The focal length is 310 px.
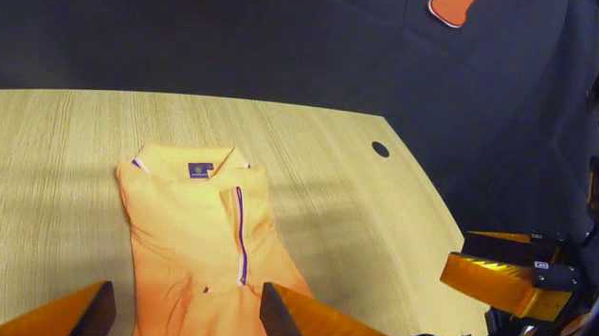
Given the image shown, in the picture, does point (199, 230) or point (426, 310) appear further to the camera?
point (426, 310)

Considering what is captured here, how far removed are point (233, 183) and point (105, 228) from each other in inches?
8.11

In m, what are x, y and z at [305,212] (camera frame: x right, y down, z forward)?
(0.012, 0.082, 0.495)

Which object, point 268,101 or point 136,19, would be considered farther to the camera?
point 268,101

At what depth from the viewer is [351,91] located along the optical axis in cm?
73.6

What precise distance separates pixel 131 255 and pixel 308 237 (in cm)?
26.3

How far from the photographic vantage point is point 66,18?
317mm

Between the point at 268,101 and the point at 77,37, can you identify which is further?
the point at 268,101

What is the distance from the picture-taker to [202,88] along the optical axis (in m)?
0.572

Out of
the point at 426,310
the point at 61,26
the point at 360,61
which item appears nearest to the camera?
the point at 61,26

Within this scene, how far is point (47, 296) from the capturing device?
221 mm

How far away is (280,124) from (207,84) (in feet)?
0.591

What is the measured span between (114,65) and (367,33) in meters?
0.508

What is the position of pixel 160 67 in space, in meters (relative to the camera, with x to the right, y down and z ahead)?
(-0.244, -0.215, 0.487)

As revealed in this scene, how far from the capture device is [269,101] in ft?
2.229

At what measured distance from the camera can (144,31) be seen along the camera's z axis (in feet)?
1.336

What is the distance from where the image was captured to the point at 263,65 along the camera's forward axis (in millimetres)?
572

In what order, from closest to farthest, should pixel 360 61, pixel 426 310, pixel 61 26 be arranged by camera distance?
pixel 61 26
pixel 426 310
pixel 360 61

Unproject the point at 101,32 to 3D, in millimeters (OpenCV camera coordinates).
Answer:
(-303, -262, 373)

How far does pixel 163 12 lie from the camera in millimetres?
390

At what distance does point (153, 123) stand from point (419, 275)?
0.596 m

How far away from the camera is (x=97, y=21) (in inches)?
13.76

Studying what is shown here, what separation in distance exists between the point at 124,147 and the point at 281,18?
37.3 centimetres
